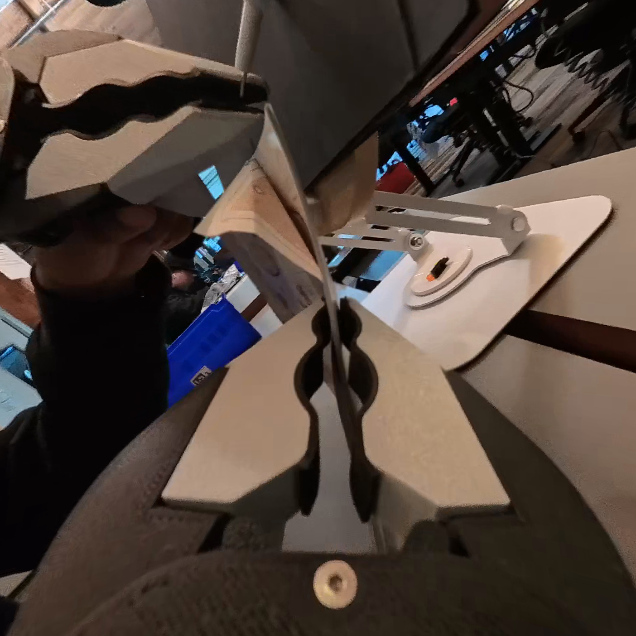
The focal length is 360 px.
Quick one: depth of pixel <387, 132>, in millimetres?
Around 2578 mm.
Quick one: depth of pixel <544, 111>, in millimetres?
Around 2700 mm.
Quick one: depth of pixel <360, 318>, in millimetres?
Around 117 mm.
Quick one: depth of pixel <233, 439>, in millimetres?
Around 76 mm.
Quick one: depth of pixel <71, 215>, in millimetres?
Around 150 mm.
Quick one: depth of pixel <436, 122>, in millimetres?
Around 2739 mm.
